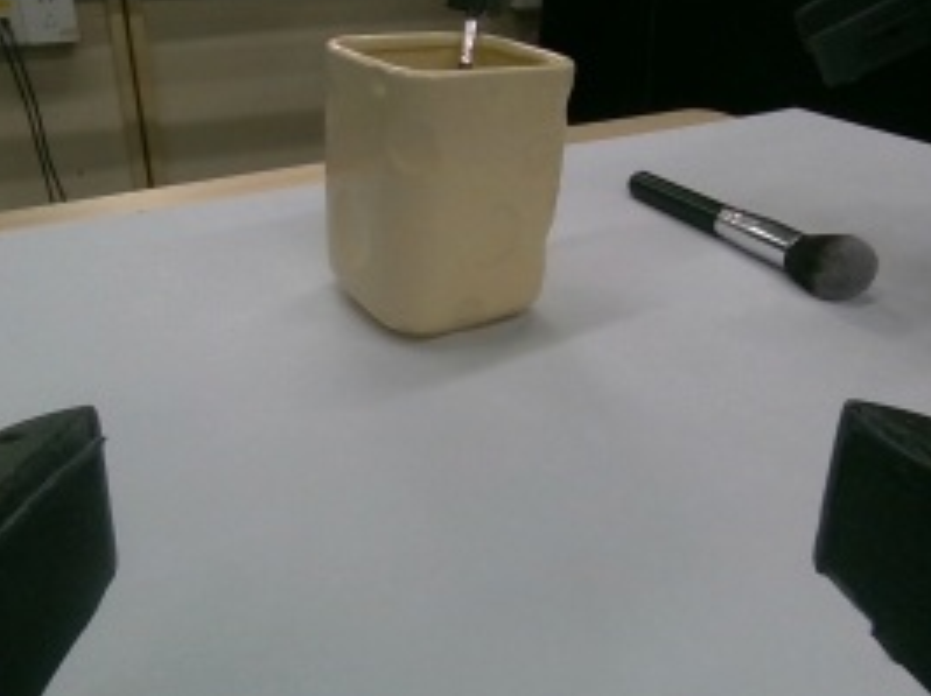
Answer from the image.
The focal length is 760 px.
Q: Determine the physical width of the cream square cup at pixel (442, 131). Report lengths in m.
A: around 0.096 m
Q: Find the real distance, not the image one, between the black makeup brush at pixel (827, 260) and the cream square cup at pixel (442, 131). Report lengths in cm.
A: around 21.3 cm
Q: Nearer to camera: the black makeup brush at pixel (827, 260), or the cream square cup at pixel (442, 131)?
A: the cream square cup
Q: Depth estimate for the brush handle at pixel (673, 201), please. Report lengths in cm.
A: around 44.9 cm
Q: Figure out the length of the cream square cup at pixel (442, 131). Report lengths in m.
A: around 0.134 m
